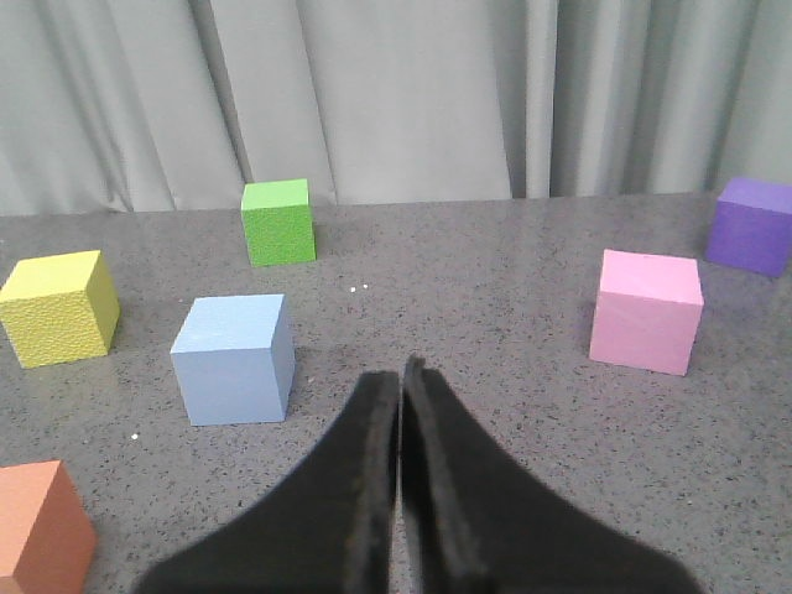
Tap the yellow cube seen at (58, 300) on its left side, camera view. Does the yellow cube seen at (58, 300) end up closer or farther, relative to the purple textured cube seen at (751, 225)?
closer

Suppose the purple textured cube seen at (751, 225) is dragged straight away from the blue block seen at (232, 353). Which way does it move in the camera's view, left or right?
right

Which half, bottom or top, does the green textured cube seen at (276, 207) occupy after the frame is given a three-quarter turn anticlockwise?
top

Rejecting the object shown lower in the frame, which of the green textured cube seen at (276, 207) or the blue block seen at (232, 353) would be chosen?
the green textured cube

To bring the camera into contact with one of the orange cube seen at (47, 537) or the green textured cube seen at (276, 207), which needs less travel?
the orange cube

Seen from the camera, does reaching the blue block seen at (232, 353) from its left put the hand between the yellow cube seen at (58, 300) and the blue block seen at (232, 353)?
yes

